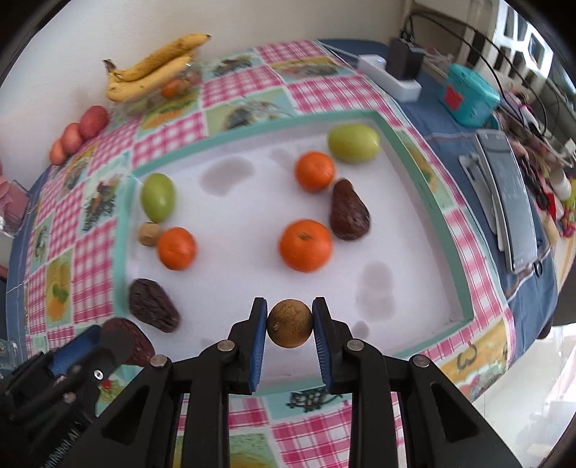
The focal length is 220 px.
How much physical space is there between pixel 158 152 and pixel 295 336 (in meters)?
0.286

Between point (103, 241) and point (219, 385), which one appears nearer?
point (219, 385)

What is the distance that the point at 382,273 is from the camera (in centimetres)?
16.8

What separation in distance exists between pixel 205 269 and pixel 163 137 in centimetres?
21.5

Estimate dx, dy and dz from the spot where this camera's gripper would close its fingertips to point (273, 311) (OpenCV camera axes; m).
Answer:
(-0.009, -0.002, -0.014)

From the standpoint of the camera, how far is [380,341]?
0.151m

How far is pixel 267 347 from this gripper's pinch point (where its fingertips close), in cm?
5.3

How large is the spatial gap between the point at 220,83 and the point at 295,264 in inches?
13.52

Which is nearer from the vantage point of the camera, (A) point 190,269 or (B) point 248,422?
(B) point 248,422

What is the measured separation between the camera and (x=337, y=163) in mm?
208

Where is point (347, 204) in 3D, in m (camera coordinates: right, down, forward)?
(0.046, -0.032, 0.160)

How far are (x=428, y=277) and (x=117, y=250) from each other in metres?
0.290

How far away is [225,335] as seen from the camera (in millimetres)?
163

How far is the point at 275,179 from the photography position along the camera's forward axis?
207 millimetres

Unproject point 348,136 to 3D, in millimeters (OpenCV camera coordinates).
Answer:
(56, -101, 178)

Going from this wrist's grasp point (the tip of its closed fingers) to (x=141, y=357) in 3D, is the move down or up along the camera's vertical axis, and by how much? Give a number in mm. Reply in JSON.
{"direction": "down", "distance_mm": 40}

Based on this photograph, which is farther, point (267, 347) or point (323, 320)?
point (267, 347)

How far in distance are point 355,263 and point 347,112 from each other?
16.1cm

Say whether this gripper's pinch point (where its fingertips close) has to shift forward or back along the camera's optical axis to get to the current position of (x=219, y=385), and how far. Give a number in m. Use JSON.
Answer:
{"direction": "back", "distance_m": 0.071}

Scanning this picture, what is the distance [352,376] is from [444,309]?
0.142 metres

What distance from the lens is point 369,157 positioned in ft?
0.610

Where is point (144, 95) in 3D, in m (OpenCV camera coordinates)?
(-0.246, -0.261, 0.252)

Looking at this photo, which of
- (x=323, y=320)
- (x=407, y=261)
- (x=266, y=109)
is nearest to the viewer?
(x=323, y=320)

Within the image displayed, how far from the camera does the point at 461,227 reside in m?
0.176

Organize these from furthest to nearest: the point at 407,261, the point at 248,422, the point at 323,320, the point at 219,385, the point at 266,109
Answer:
the point at 266,109 → the point at 407,261 → the point at 248,422 → the point at 323,320 → the point at 219,385

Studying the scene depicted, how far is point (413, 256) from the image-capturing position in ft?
0.557

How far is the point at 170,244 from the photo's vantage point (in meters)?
0.161
